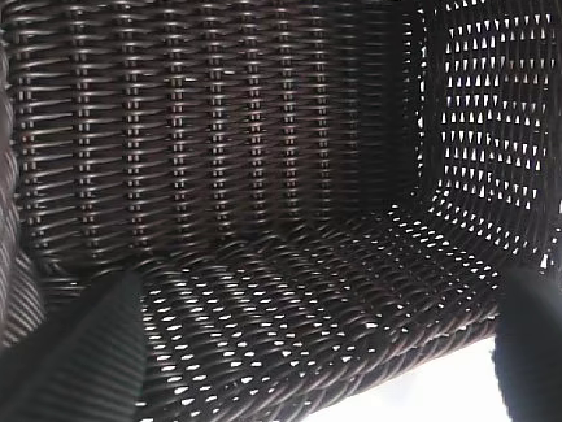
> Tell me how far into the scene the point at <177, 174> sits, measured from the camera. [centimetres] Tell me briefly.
The z-distance from the camera to the point at <177, 174> is 31.5cm.
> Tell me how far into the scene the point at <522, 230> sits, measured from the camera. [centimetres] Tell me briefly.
The z-distance from the camera to the point at <522, 230> is 35.2cm.
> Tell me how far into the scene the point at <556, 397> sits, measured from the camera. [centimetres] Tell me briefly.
The z-distance from the camera to the point at <556, 397> is 10.5cm.
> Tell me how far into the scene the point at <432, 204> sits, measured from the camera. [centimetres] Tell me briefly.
The z-distance from the camera to the point at <432, 204> is 39.8cm.
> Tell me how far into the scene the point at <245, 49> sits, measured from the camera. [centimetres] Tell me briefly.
The z-distance from the camera to the point at <245, 49> is 31.9cm.
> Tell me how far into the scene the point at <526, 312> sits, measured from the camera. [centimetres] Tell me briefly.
The z-distance from the camera to the point at <526, 312> is 11.5cm.
